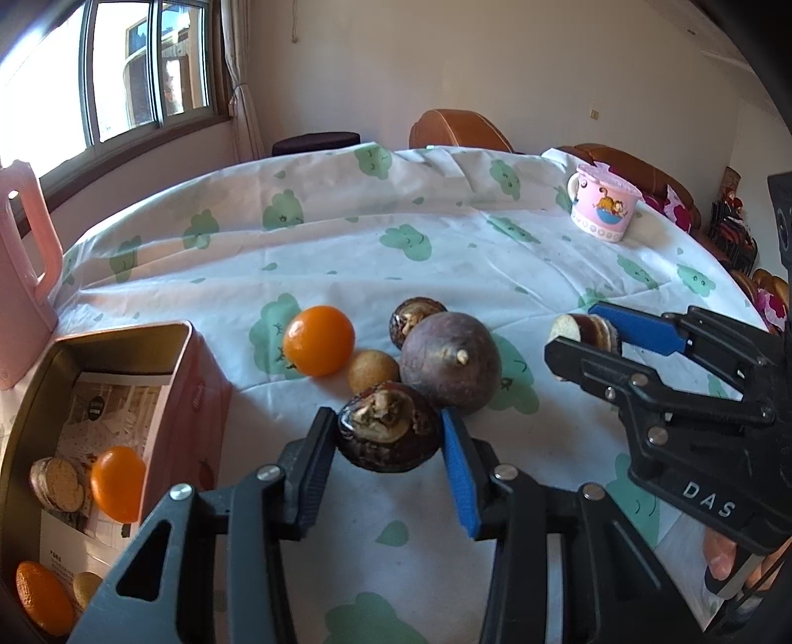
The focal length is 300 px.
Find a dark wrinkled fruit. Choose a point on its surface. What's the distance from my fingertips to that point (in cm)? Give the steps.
Where the fingertips would meet: pixel (387, 417), depth ~ 13.1 cm
Dark wrinkled fruit: pixel (389, 428), depth ~ 10.1 cm
Forward = object depth - fingertip depth = 10.1 - 13.1 = -3.0 cm
Right of the fingertips ~ 0.1 cm
Down from the fingertips ~ -0.4 cm
Straight-line distance = sqrt(forward**2 + right**2 + down**2) = sqrt((-3.0)**2 + 0.1**2 + (-0.4)**2) = 3.0 cm
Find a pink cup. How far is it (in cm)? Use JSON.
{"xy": [603, 197], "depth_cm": 27.8}
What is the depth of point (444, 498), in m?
0.116
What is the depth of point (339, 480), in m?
0.121
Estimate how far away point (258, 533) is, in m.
0.053
